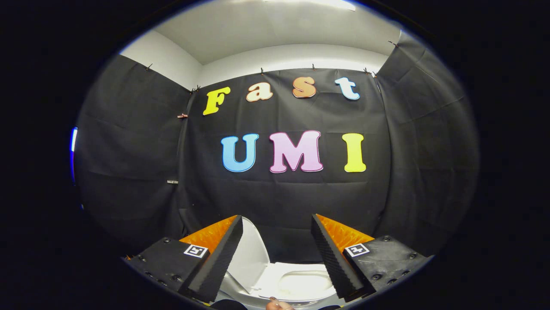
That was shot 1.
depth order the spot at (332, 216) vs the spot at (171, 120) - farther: The spot at (171, 120)
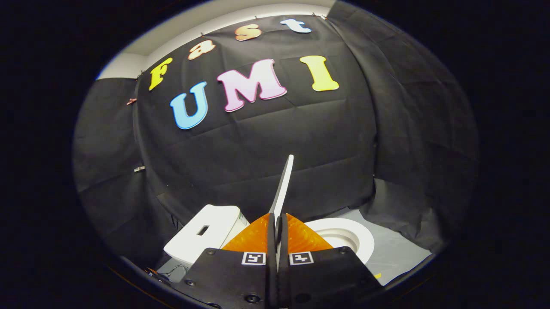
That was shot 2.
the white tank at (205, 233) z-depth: 14.4 inches
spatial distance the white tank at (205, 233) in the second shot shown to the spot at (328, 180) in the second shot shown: 29.1 inches
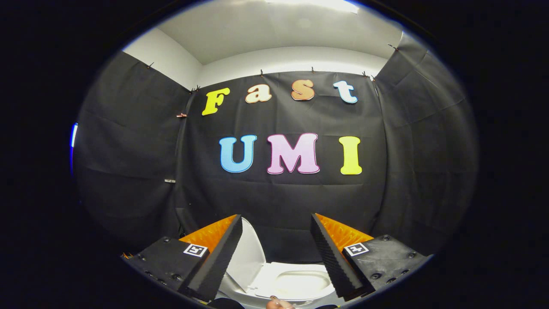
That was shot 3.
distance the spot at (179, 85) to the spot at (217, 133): 36.6 inches
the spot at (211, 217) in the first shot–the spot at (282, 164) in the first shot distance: 31.8 inches
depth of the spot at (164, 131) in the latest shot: 37.6 inches
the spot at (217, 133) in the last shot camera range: 43.5 inches
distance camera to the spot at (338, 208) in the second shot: 37.1 inches
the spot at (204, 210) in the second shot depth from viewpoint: 20.6 inches
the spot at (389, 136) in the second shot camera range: 27.8 inches
